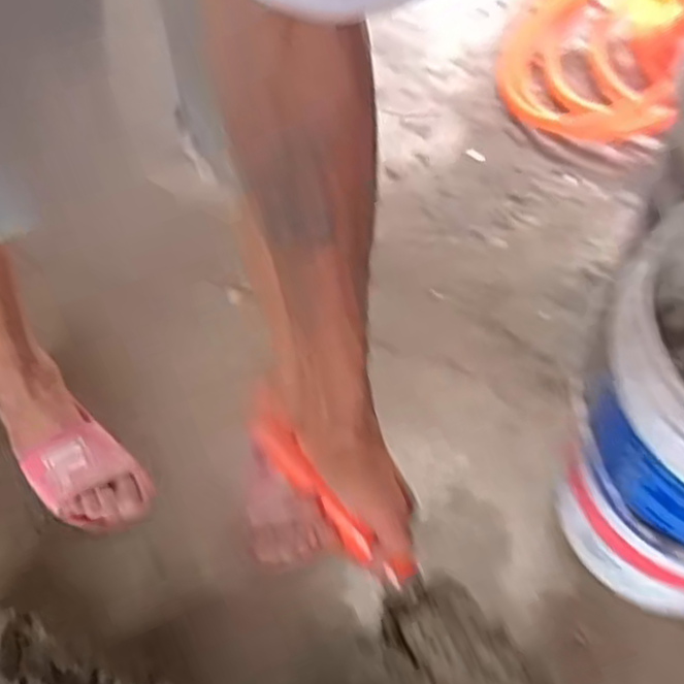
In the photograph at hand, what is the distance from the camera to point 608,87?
1.353 m

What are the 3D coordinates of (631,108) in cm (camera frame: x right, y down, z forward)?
(47.9, -35.7, 134.0)

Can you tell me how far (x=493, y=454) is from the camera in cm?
88.5

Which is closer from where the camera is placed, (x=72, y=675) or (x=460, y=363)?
(x=72, y=675)

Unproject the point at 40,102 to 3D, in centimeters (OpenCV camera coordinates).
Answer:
(-38.9, -28.9, 108.2)

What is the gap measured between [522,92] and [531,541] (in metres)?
0.799

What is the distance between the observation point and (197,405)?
0.969 meters

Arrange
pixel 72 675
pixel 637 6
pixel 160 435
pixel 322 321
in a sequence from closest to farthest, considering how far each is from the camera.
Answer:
pixel 322 321, pixel 72 675, pixel 160 435, pixel 637 6

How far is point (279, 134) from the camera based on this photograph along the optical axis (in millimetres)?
409

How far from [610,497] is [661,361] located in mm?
172

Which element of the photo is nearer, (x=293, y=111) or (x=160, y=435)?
(x=293, y=111)

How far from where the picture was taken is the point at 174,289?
1063mm

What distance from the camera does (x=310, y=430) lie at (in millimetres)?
481

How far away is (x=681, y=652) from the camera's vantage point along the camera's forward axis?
2.378 feet

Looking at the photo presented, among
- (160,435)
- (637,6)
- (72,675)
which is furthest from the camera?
(637,6)

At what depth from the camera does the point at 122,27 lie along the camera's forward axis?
111.2cm

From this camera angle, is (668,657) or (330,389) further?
(668,657)

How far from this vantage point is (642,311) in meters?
0.602

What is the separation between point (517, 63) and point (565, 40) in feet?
0.456

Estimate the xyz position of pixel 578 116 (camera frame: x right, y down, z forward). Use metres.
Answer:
(0.389, -0.344, 1.334)

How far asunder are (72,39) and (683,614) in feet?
3.368

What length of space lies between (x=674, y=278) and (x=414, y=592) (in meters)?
0.422

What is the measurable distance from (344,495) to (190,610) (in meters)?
0.352
